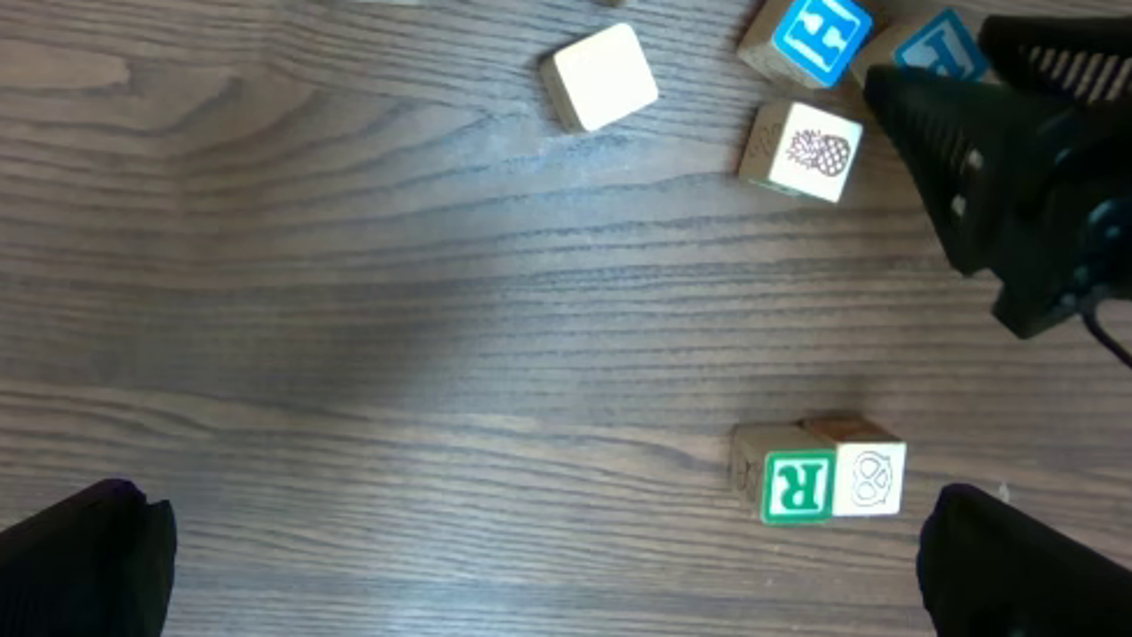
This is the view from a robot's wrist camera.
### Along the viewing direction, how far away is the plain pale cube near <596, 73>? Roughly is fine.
26 centimeters, roughly.

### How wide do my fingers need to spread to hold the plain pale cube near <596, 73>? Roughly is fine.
Approximately 4 centimeters.

